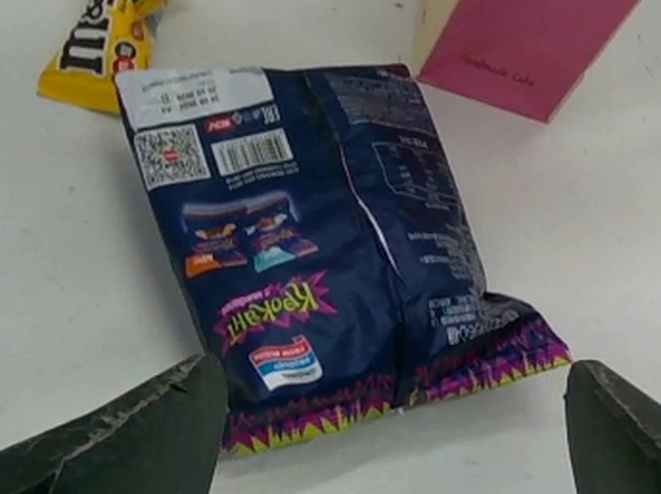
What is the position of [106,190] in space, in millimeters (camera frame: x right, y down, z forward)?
(-121, -30, 428)

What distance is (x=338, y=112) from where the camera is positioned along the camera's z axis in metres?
0.407

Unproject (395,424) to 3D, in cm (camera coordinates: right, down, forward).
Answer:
(3.5, 9.3, 39.1)

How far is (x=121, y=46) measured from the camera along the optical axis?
0.449 m

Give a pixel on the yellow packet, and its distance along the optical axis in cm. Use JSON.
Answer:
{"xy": [113, 6], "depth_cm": 45.2}

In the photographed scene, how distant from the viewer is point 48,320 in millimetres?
378

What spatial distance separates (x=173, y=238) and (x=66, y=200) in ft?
0.272

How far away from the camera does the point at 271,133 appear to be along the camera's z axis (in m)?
0.399

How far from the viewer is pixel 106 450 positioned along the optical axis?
9.9cm

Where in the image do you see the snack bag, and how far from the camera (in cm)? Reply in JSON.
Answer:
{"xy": [328, 247], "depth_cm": 36.0}

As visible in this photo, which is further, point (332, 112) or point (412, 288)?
point (332, 112)

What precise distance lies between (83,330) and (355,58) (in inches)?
10.75

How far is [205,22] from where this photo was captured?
0.520 metres

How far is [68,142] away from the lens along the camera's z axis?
43.9 centimetres

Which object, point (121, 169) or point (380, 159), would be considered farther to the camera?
point (121, 169)

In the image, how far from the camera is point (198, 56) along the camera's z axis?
1.642 ft

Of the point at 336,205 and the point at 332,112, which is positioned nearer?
the point at 336,205

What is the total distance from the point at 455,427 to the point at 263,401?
0.408 feet

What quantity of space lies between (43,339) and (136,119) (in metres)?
0.118
